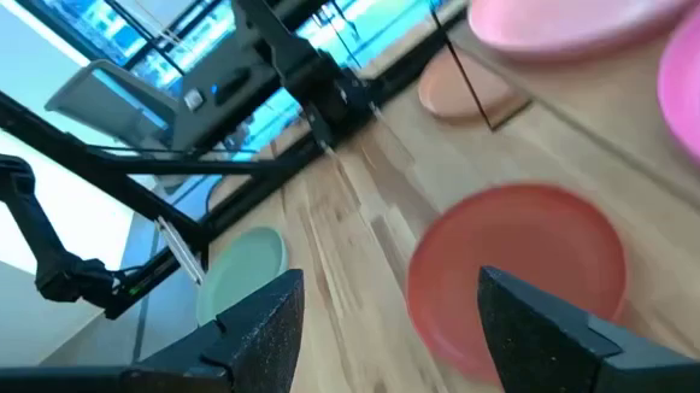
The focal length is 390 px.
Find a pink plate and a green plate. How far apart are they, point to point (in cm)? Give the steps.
Pink plate: at (533, 29), depth ≈ 33.8 cm
Green plate: at (252, 263), depth ≈ 63.5 cm
Offset across the image ≈ 40.2 cm
Depth offset = 63.5 − 33.8 = 29.7 cm
Straight-line distance = √(offset across the image² + depth offset²) = √(40.2² + 29.7²) = 50.0 cm
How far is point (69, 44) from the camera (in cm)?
283.2
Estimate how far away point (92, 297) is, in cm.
77.3
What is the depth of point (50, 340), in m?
2.642
